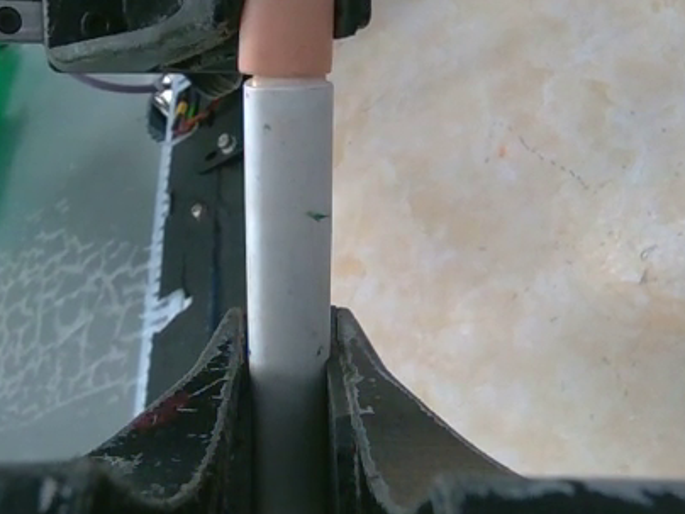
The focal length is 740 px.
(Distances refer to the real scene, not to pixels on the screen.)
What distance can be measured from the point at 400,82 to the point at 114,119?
308 mm

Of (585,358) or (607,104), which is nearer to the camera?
(585,358)

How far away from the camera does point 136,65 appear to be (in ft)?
0.472

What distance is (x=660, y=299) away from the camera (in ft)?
0.946

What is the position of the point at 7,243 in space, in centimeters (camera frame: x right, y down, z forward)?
(-30.9, -1.3, 66.4)

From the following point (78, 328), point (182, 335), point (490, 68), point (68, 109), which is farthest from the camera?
point (68, 109)

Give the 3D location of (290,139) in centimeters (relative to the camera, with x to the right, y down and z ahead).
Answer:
(-0.7, -1.6, 9.9)

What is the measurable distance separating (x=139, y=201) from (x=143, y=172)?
0.026 metres

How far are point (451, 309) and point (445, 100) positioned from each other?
12.2 cm

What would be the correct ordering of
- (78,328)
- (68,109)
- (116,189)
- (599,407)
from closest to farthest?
(599,407), (78,328), (116,189), (68,109)

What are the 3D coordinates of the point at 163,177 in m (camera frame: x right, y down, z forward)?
(-0.134, -0.060, 0.540)

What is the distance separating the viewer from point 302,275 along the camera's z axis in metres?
0.106

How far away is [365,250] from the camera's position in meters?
0.395

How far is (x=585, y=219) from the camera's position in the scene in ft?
1.053

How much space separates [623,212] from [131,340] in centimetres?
31.9

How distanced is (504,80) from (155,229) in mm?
269

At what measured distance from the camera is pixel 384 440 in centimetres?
8.4

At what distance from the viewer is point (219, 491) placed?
0.209 ft

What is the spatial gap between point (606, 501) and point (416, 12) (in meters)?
0.438

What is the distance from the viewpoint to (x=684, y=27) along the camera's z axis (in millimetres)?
325

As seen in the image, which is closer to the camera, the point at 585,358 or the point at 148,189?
the point at 585,358

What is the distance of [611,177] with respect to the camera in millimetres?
321

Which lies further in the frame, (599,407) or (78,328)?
(78,328)
